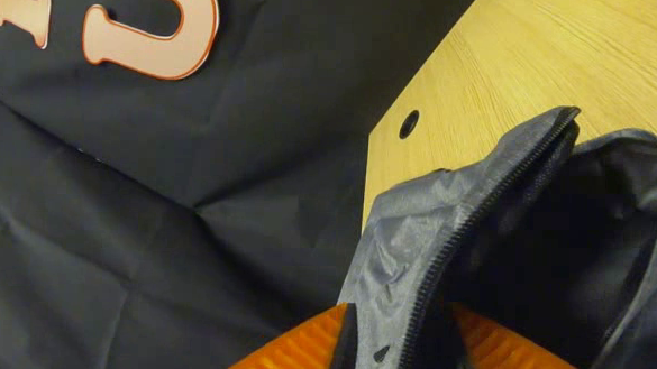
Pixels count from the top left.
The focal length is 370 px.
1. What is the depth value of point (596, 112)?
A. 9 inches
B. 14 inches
A
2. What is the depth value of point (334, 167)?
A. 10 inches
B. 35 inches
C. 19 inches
B
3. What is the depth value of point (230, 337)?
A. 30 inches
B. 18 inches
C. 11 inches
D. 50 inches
A
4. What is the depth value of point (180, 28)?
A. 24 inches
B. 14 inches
A
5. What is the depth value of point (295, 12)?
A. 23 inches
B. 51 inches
A
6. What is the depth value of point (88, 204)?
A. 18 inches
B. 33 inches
B
